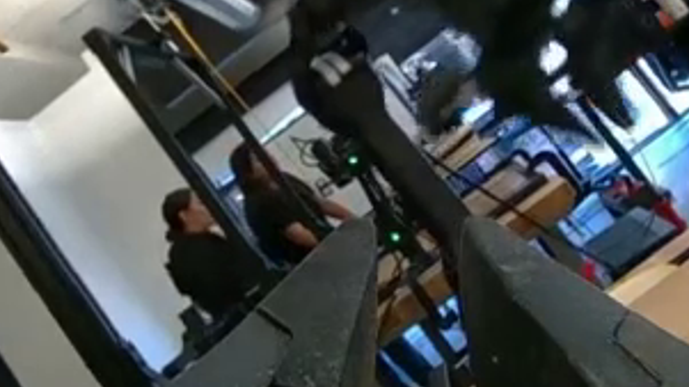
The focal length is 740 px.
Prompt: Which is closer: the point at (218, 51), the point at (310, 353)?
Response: the point at (310, 353)

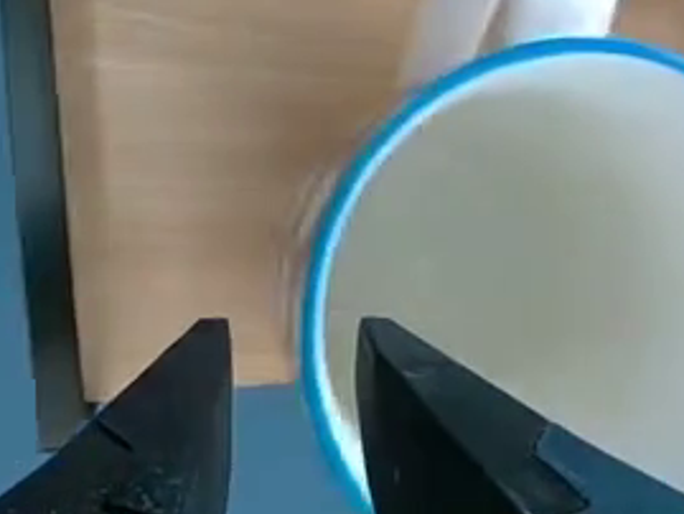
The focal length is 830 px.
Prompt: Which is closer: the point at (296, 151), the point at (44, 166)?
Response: the point at (44, 166)

